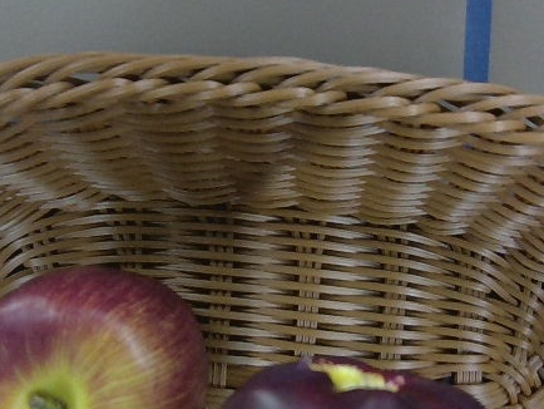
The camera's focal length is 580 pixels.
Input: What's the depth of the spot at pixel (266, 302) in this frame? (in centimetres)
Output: 22.5
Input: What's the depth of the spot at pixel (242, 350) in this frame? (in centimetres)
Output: 22.4
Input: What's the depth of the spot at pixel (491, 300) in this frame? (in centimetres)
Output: 22.8
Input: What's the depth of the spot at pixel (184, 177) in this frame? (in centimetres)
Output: 20.9
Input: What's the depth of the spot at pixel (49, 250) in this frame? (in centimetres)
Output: 22.3
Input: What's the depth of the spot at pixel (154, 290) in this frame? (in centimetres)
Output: 17.8
